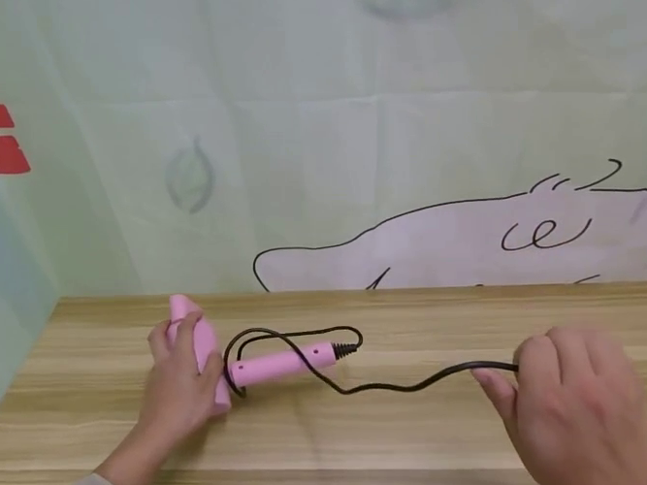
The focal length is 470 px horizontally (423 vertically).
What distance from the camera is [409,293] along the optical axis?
0.733 metres

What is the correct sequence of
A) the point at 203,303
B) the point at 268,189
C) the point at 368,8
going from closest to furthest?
the point at 368,8, the point at 268,189, the point at 203,303

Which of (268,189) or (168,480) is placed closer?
(168,480)

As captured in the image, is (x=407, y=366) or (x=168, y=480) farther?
(x=407, y=366)

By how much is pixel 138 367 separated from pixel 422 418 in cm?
37.7

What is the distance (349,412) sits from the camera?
56.5 cm

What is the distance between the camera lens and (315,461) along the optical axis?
514 mm

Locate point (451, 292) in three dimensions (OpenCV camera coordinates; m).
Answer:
(0.191, 0.084, 0.740)

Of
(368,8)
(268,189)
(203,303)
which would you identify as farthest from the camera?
(203,303)

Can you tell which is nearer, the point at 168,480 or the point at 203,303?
the point at 168,480

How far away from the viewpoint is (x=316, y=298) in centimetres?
73.1

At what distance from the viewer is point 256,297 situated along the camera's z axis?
0.735 metres

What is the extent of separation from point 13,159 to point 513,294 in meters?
0.711

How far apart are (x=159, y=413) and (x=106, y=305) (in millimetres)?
338

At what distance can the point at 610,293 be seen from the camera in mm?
734

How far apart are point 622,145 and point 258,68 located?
17.31 inches

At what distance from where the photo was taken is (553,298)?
0.723m

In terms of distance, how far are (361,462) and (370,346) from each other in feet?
0.585

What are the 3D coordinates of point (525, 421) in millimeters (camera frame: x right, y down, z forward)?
(134, 134, 329)

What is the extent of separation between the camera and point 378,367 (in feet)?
2.085

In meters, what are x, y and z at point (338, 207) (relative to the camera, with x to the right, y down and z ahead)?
(0.019, -0.052, 0.647)

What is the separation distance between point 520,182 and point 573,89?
130 millimetres

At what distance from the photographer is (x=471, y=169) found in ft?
2.033
